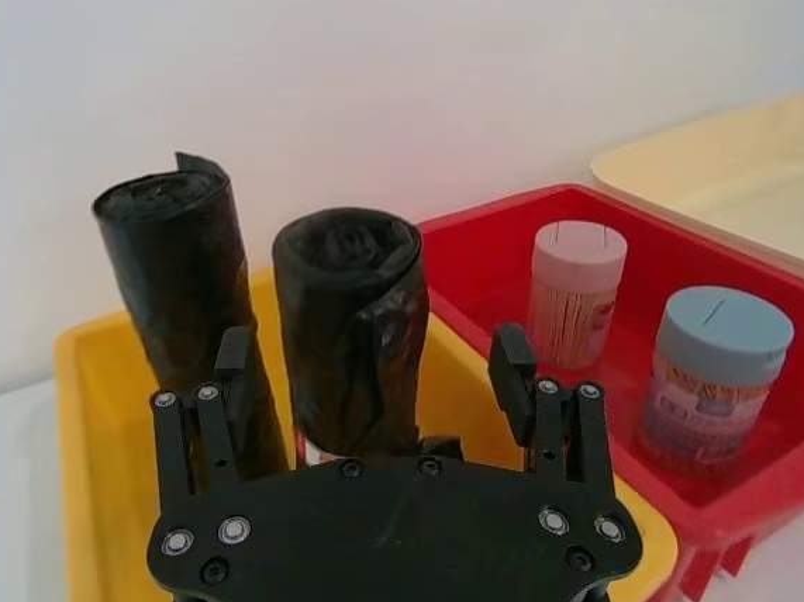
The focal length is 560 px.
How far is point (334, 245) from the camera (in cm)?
16.2
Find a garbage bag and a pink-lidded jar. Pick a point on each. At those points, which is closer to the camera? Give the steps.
Garbage bag: pixel (347, 282), depth ≈ 14.0 cm
Pink-lidded jar: pixel (576, 290), depth ≈ 30.6 cm
Comparison: 14.0 < 30.6
Closer: garbage bag
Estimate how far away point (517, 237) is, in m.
0.403
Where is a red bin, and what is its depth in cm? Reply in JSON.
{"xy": [480, 214], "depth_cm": 38.4}
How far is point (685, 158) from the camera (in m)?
0.487
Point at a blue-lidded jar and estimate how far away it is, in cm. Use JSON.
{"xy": [713, 374], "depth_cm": 23.7}
